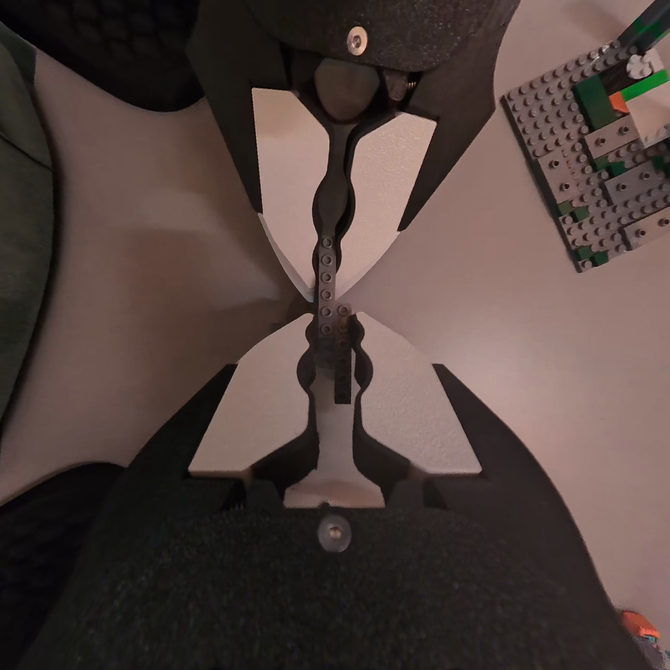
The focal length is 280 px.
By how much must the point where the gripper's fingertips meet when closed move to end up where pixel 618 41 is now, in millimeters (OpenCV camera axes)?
(182, -180, 37)

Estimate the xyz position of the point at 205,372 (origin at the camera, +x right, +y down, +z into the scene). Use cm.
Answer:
(-9.1, 2.7, 19.7)

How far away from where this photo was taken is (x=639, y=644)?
18.2cm

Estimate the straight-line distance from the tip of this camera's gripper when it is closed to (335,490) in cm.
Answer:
13.0

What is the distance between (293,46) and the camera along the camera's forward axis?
0.081 m

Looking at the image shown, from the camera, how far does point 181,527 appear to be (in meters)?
0.054

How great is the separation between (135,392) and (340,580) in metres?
0.208

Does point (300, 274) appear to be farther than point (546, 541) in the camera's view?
Yes

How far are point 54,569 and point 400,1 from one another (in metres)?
0.330

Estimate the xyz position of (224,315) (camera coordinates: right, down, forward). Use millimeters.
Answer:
(-76, -14, 195)

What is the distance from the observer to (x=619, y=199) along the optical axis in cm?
18.2

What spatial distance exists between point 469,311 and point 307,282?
0.390 feet

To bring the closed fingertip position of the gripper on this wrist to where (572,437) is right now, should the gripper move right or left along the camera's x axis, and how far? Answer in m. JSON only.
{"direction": "right", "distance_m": 0.165}

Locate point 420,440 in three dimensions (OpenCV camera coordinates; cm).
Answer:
(2.1, 2.6, 7.0)

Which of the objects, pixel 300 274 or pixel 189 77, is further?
pixel 189 77

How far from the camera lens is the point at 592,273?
19.1 cm

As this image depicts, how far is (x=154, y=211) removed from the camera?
0.193m

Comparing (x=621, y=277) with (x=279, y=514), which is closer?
(x=279, y=514)

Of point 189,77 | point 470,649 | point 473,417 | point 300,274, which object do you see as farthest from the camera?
point 189,77

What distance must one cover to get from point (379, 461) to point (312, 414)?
0.021 m

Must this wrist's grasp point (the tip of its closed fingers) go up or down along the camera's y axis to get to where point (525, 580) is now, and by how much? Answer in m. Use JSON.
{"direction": "down", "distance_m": 0.047}

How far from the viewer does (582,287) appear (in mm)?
192

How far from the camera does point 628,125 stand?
7.11 inches

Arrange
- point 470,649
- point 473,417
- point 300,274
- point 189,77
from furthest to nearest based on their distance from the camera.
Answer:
point 189,77, point 300,274, point 473,417, point 470,649

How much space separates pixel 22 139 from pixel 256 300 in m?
0.160

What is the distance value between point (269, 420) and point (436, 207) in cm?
18.2

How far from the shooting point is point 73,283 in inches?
7.68
